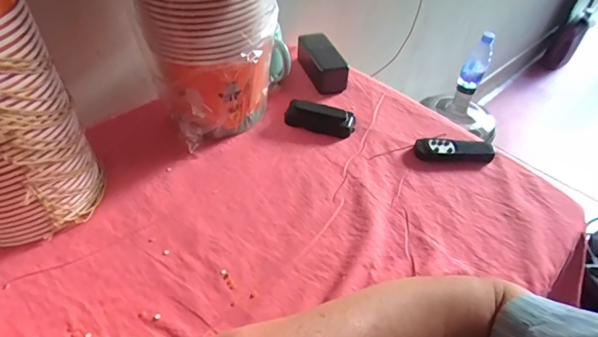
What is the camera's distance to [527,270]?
473 mm

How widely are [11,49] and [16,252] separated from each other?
0.753 feet

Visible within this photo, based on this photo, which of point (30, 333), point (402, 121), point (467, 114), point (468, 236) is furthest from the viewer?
point (467, 114)

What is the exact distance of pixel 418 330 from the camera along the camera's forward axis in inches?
12.21

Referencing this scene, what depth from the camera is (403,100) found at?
0.707m

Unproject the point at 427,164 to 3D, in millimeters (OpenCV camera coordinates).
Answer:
(187, -5, 586)

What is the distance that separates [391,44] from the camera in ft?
3.129

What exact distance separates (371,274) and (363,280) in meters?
0.014

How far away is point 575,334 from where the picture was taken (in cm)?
27.9

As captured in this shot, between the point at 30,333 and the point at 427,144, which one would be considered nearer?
the point at 30,333

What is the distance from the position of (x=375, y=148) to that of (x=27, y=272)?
1.526 feet

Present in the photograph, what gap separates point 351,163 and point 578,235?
0.305 metres

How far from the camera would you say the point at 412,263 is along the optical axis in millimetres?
469

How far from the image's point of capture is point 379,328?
298 millimetres

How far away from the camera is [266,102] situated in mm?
633

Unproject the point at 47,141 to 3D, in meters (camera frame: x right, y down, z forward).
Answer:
(-0.260, -0.028, 0.417)

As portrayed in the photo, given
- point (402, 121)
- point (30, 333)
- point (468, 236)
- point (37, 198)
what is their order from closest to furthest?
point (30, 333)
point (37, 198)
point (468, 236)
point (402, 121)

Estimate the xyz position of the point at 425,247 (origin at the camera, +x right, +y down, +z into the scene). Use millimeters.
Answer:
(151, 95, 484)

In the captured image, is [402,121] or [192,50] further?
[402,121]

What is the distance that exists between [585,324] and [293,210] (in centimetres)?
31.6

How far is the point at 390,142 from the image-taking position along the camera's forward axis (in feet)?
2.030

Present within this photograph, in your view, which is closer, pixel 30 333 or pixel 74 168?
pixel 30 333

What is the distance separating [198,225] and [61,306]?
0.159 metres
